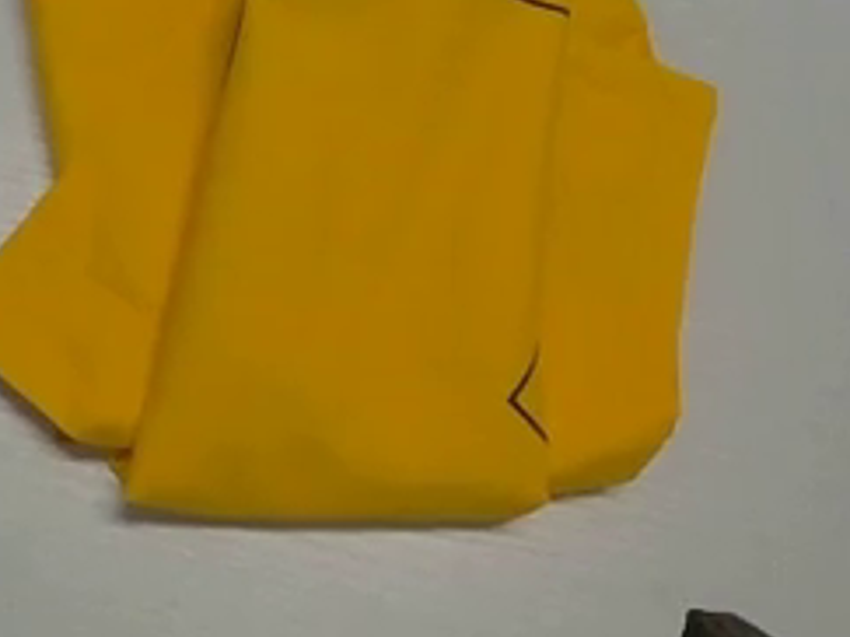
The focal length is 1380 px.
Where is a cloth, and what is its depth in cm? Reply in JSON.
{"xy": [348, 264], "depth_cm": 40.3}
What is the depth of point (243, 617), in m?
0.43
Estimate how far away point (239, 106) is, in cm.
39.7
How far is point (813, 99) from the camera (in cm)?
47.9
